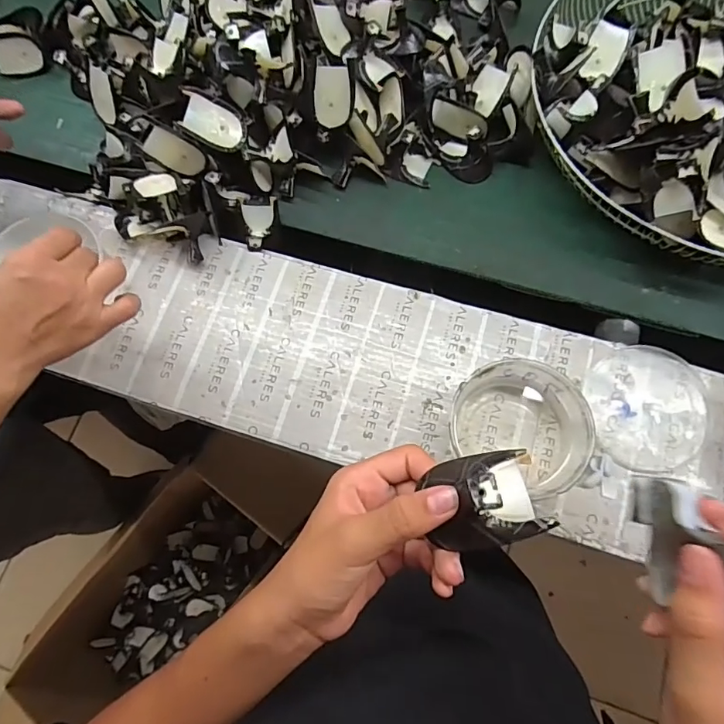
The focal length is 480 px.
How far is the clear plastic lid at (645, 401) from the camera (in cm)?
45.6
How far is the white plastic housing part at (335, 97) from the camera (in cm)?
52.1
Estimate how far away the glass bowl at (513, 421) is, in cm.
42.6
